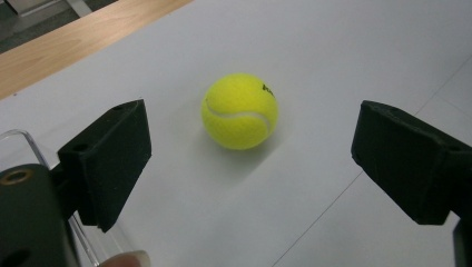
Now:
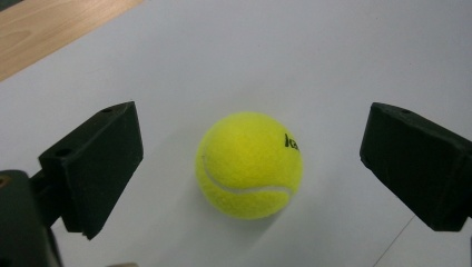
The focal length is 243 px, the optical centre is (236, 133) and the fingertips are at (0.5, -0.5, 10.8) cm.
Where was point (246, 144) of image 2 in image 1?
[236, 85]
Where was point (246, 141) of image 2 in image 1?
[236, 84]
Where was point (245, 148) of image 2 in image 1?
[234, 87]
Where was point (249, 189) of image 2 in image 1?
[237, 114]
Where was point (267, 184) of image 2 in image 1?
[250, 110]
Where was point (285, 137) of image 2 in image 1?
[263, 85]
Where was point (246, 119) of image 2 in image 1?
[236, 74]
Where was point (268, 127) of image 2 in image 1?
[252, 78]
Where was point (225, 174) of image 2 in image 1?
[221, 104]
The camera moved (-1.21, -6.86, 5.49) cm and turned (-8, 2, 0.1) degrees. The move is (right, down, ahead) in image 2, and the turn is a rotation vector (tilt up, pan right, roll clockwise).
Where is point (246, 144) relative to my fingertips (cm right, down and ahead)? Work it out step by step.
Match in image 1: (236, 85)
Lens distortion: small
Corrected for the turn = (236, 85) rotated by (8, -2, -0.1) degrees = (227, 48)
Disparity in y = 48 − 144 = -96 px
Pixels from centre = 48 − 133 = -85 px
Depth = (focal length × move down − pixels from centre × move ahead) ÷ disparity = (243 × (-6.86) − (-85) × 5.49) ÷ (-96) = (-1666.98 − (-466.65)) ÷ (-96) = -1200.33 ÷ (-96) = 12.5 cm
Right of the camera = (x − centre x) × depth ÷ focal length = (246 − 236) × 12.5 ÷ 243 = 0.5 cm
Down from the camera = (y − centre y) × depth ÷ focal length = (144 − 133) × 12.5 ÷ 243 = 0.6 cm
Offset = (right, down, depth) − fingertips = (0.5, 0.6, 12.5) − (0.5, -0.5, 10.8) = (0.0, 1.1, 1.7) cm
Between the fingers? maybe
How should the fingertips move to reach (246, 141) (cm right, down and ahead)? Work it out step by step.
Match in image 1: (236, 84)
Lens distortion: small
Corrected for the turn = (236, 84) rotated by (8, -2, -0.1) degrees = (227, 47)
Disparity in y = 47 − 141 = -94 px
Pixels from centre = 47 − 133 = -86 px
Depth = (focal length × move down − pixels from centre × move ahead) ÷ disparity = (243 × (-6.86) − (-86) × 5.49) ÷ (-94) = (-1666.98 − (-472.14)) ÷ (-94) = -1194.84 ÷ (-94) = 12.7 cm
Right of the camera = (x − centre x) × depth ÷ focal length = (246 − 236) × 12.7 ÷ 243 = 0.5 cm
Down from the camera = (y − centre y) × depth ÷ focal length = (141 − 133) × 12.7 ÷ 243 = 0.4 cm
Offset = (right, down, depth) − fingertips = (0.5, 0.4, 12.7) − (0.5, -0.5, 10.8) = (0.0, 0.9, 1.9) cm
Between the fingers? no
